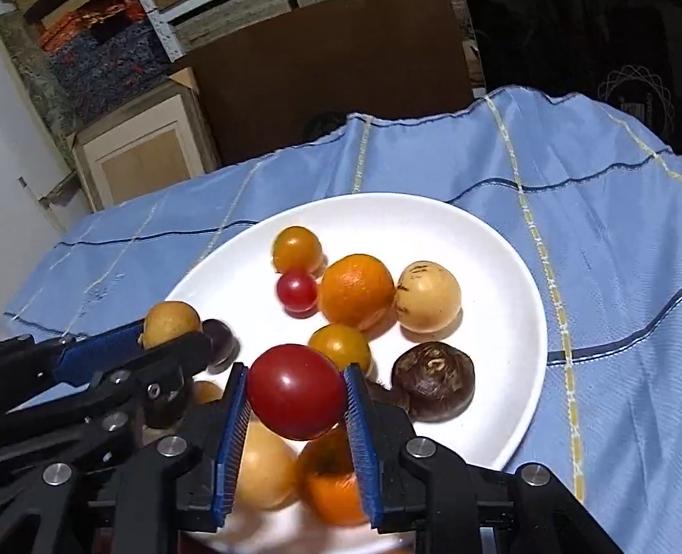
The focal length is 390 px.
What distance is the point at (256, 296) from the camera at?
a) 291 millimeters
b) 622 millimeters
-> a
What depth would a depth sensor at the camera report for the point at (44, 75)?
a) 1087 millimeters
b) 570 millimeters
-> a
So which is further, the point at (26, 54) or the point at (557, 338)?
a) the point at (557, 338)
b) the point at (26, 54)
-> b
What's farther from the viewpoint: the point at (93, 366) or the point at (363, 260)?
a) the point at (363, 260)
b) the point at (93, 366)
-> a
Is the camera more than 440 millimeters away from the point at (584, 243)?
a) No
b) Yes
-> a
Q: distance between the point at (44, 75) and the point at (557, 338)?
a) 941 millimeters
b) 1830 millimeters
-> b
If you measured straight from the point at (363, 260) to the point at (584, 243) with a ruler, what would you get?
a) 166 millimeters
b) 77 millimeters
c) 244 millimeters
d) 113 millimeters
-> a
